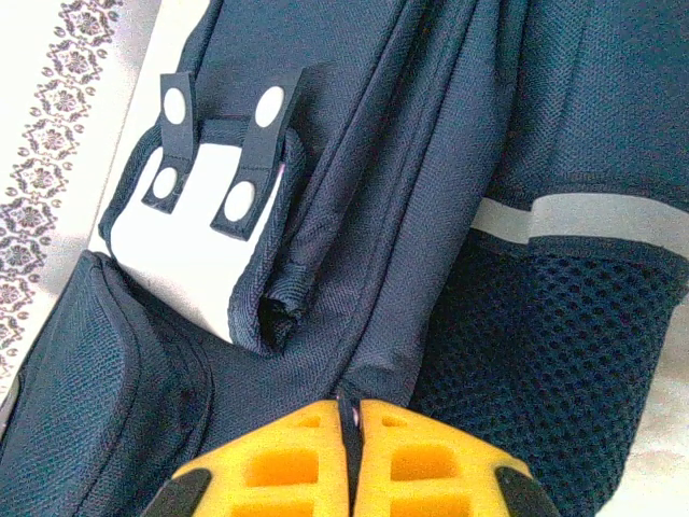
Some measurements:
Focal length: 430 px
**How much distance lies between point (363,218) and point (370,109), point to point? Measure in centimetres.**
About 3.3 centimeters, straight-line.

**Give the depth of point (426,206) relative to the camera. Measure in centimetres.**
Estimated at 12.3 centimeters.

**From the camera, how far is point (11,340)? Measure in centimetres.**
That's 63.6 centimeters.

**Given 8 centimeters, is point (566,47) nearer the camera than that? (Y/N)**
N

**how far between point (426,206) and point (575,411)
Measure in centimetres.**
I get 6.9 centimeters.

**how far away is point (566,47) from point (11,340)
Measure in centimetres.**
Straight line: 78.8 centimeters.

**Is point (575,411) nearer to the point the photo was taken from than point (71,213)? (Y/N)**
Y

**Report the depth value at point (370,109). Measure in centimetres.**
Around 12.7 centimeters.

